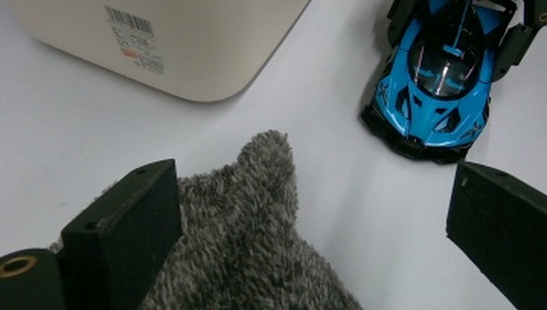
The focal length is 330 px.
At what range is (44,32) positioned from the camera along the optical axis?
20.6cm

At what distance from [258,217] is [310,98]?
0.370ft

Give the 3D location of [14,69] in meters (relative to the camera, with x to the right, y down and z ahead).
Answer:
(-0.168, -0.056, 0.220)

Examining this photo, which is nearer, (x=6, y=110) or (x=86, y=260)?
(x=86, y=260)

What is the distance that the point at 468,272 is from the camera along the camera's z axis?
161 mm

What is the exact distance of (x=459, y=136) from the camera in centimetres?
18.3

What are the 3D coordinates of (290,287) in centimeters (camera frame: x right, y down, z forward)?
(0.6, 4.5, 11.2)

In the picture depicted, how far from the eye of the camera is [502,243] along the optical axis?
0.08 metres

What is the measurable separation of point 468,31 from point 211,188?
19.1cm

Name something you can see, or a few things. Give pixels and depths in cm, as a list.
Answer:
- cream plastic bin (191, 32): 15.3 cm
- car (435, 86): 19.5 cm
- grey fuzzy cloth (252, 261): 11.7 cm

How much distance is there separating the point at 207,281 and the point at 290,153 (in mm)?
71

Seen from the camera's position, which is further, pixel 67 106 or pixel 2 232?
pixel 67 106

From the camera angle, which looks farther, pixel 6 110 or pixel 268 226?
pixel 6 110

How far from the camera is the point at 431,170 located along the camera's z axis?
7.58 inches

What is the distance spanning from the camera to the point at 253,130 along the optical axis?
0.20 meters

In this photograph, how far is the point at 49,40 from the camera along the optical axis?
0.21m

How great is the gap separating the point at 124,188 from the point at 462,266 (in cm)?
16.3

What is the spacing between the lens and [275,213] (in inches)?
5.09
